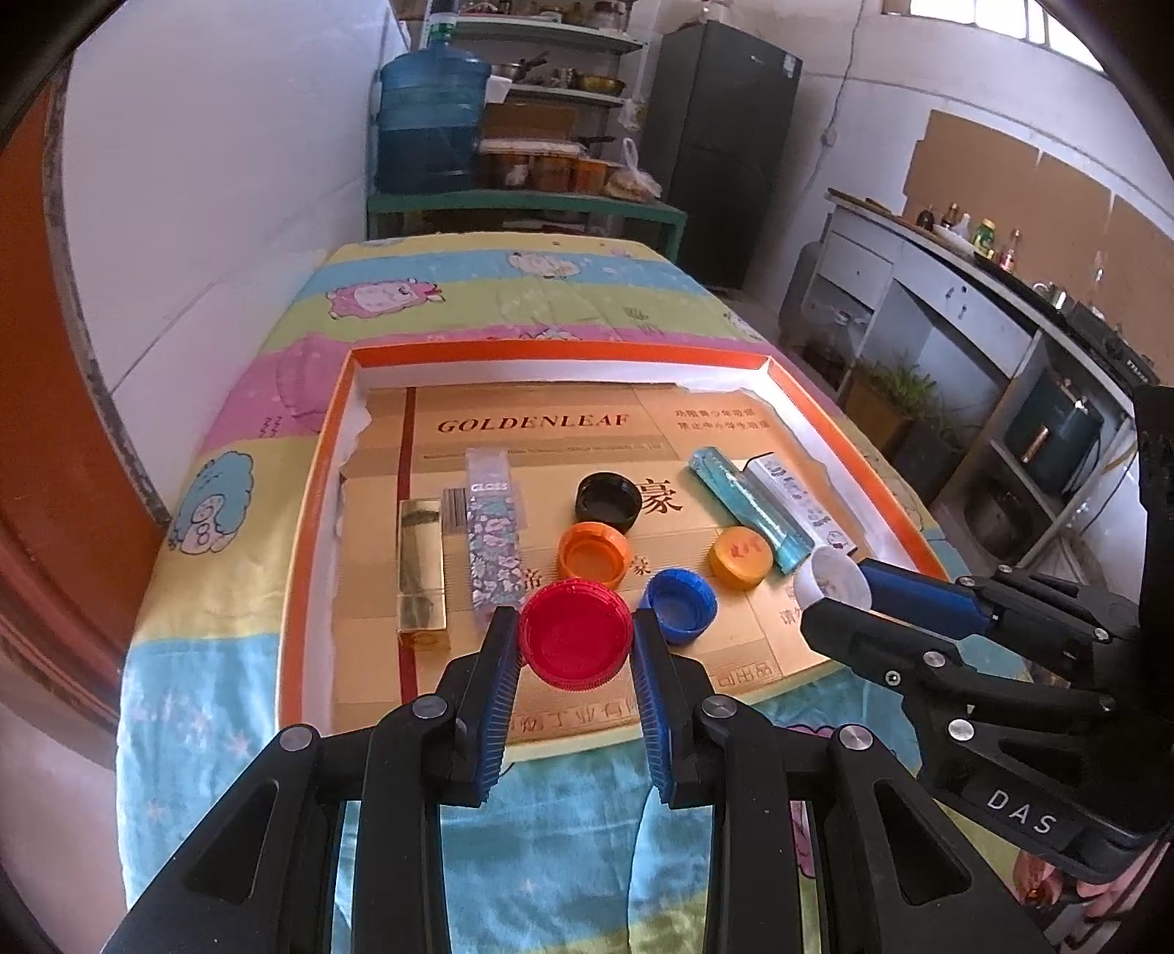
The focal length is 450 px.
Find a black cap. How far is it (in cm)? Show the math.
Location: (609, 498)
Endpoints: (577, 491), (640, 509)
Apparent span = √((640 − 577)² + (509 − 491)²) = 66 px
Actual span ≈ 3.0 cm
Depth = focal length × actual span ÷ apparent span = 450 × 3.0 ÷ 66 = 20.5 cm
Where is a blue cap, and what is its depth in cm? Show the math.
Location: (682, 601)
Endpoints: (658, 572), (702, 632)
Apparent span = √((702 − 658)² + (632 − 572)²) = 74 px
Actual span ≈ 3.1 cm
Depth = focal length × actual span ÷ apparent span = 450 × 3.1 ÷ 74 = 18.9 cm
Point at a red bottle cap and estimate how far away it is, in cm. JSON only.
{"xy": [572, 627], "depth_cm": 12.1}
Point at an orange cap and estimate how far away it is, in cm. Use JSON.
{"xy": [739, 555], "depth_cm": 19.7}
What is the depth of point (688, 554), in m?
0.208
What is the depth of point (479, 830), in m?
0.116
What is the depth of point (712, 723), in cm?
7.3
